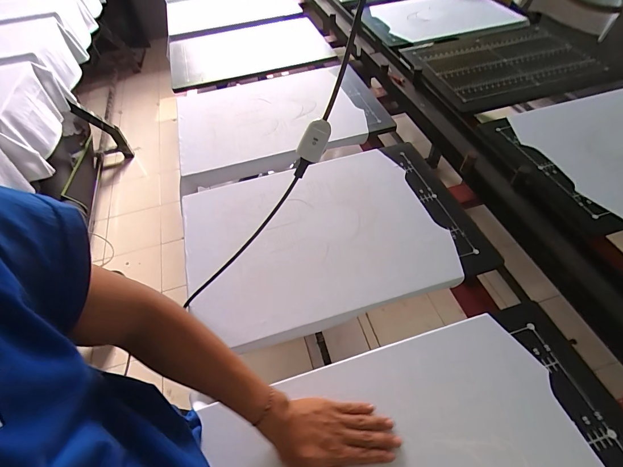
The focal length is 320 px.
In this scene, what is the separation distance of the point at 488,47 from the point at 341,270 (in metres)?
1.087

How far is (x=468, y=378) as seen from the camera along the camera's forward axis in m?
0.468

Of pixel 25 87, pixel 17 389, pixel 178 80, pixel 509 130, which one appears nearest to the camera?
pixel 17 389

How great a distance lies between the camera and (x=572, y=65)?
1032 millimetres

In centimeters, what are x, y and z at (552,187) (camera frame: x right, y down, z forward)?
(52.4, -10.0, 69.0)

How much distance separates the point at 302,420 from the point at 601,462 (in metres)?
0.396

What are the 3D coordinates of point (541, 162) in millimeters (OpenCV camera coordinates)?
(569, -176, 783)

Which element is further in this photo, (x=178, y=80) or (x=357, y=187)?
(x=178, y=80)

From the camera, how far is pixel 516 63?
107.2 centimetres

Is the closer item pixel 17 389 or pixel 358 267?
pixel 17 389

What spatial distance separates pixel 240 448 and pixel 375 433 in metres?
0.195

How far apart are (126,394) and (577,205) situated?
0.876 meters

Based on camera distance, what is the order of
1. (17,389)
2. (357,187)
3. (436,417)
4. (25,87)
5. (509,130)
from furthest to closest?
(25,87) > (509,130) > (357,187) > (436,417) > (17,389)

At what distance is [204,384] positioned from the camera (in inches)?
15.58

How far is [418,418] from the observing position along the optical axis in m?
0.456

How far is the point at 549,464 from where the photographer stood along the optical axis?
412 mm

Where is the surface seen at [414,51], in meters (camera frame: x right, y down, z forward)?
(0.383, -0.679, 1.183)

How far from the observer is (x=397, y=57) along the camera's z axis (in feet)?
4.067

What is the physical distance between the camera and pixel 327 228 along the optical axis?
68.8cm

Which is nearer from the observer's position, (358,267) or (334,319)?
(334,319)

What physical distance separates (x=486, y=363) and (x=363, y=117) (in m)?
0.753

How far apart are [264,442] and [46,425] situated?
33.0 centimetres

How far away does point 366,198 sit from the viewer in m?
0.731
